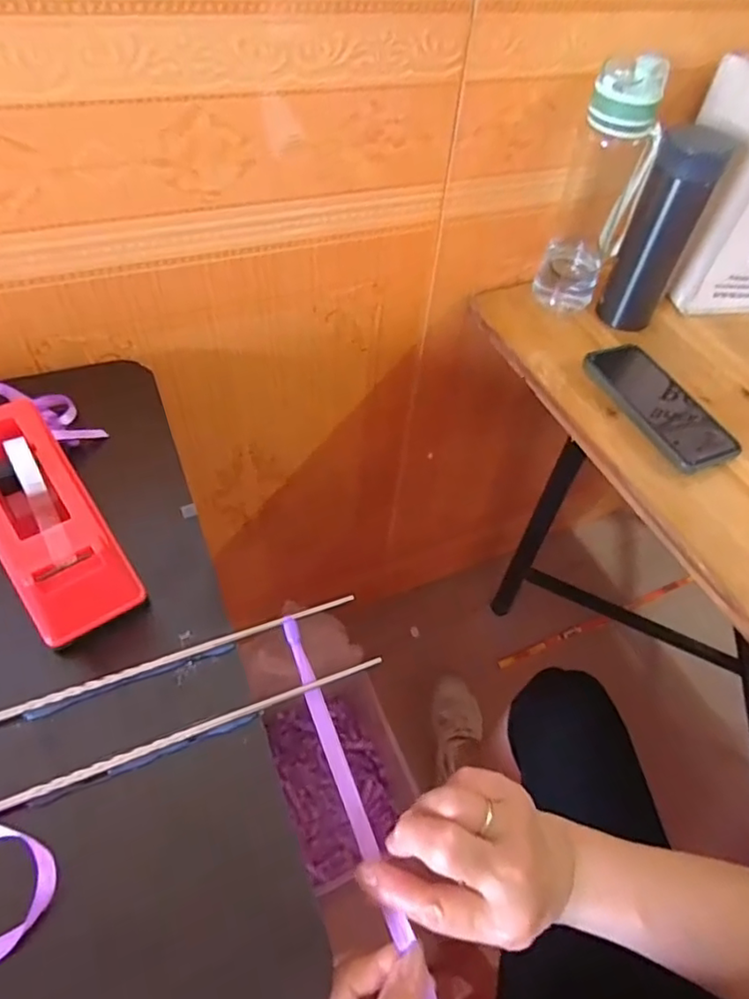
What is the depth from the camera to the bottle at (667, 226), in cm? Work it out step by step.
Opposite edges: (708, 126), (609, 327)
Actual size across the line of sight: about 23.6 cm
Size in pixels = sqrt((708 - 609)^2 + (327 - 126)^2) = 224 px
Focal length: about 590 px
Distance = focal length * actual size / size in pixels = 590 * 23.6 / 224 = 62.2 cm
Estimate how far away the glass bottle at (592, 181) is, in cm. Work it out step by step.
Opposite edges: (646, 53), (564, 311)
Actual size across the line of sight: about 28.2 cm
Size in pixels = sqrt((646 - 564)^2 + (311 - 53)^2) = 271 px
Distance = focal length * actual size / size in pixels = 590 * 28.2 / 271 = 61.4 cm
